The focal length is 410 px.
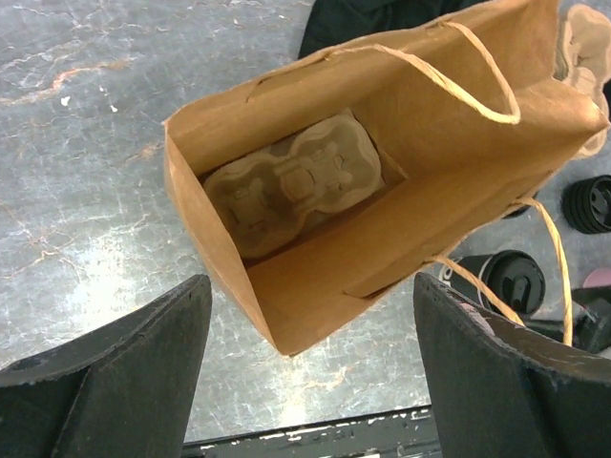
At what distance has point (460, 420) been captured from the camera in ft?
0.33

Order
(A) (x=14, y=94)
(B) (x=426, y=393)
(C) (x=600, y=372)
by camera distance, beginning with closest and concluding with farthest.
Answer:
(C) (x=600, y=372) → (A) (x=14, y=94) → (B) (x=426, y=393)

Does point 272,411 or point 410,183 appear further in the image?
point 272,411

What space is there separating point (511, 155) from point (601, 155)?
505mm

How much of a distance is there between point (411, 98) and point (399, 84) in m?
0.02

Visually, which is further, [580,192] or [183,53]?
[580,192]

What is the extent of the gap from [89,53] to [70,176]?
13.6 centimetres

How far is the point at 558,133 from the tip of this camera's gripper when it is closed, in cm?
23.5

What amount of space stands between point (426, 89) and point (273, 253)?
238 millimetres

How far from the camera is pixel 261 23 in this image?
20.11 inches

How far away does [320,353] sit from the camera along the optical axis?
0.52 meters

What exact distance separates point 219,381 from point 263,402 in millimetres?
61

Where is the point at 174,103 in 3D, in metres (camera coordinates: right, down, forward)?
(-0.151, -0.144, 0.478)

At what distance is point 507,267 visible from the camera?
1.549 feet

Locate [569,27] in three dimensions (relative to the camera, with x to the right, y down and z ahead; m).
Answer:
(0.374, -0.286, 0.571)

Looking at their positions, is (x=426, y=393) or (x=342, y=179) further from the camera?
(x=426, y=393)

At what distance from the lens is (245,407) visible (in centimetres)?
49.4

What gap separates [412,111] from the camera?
0.40 meters

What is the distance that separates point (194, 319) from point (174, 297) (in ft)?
0.04

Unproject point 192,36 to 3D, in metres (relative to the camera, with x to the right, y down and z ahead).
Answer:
(-0.133, -0.226, 0.486)

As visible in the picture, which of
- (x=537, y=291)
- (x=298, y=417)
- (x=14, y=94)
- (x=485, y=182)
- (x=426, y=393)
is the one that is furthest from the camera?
(x=426, y=393)

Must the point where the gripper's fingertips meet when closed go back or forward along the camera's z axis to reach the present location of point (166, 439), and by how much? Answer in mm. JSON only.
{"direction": "back", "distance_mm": 45}

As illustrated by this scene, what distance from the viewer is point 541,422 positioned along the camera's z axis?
0.209 ft

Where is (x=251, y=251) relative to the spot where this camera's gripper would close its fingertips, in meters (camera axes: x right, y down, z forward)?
(-0.062, 0.006, 0.318)

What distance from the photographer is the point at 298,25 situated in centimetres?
52.6

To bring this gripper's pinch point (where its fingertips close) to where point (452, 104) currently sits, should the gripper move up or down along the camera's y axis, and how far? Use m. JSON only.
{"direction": "up", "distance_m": 0.123}

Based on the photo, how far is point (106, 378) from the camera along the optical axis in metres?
0.07
